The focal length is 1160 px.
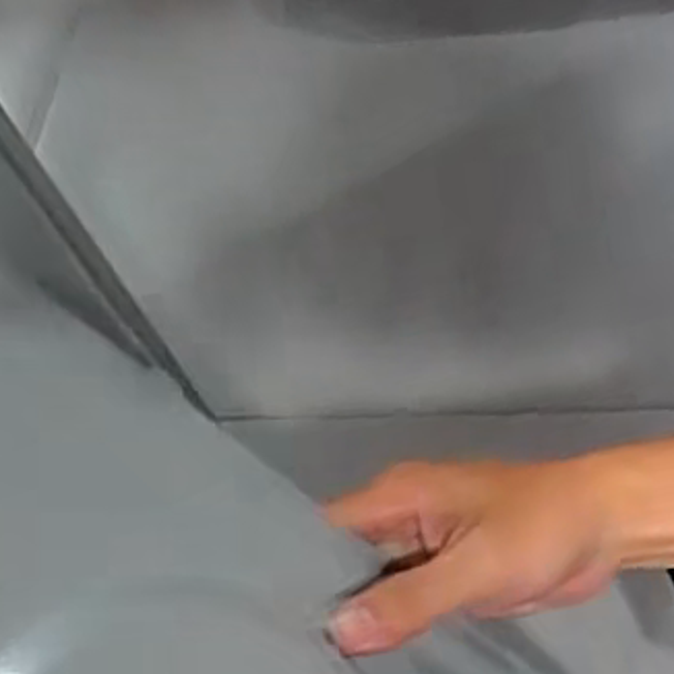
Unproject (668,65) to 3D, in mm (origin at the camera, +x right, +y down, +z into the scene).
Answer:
(299, -246, 1007)

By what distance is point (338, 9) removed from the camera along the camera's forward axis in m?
1.10

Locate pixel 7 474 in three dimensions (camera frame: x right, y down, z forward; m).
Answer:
(-0.078, 0.032, 0.302)

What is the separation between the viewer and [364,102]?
1076mm

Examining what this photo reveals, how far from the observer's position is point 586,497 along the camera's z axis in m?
0.40

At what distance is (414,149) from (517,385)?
29.7 cm

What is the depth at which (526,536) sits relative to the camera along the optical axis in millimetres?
397

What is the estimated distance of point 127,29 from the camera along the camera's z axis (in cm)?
108.4

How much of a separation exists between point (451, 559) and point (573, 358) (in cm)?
49.7

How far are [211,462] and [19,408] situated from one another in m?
0.07

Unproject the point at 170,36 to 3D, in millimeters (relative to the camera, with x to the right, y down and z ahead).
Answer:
(-149, -277, 1086)

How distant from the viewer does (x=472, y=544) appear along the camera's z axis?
15.62 inches

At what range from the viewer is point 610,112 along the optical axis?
39.26 inches

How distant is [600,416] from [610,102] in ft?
1.04

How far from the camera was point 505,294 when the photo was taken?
0.91 meters

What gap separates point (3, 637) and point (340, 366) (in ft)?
2.02

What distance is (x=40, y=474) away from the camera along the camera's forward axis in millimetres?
309

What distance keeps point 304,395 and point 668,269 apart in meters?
0.30
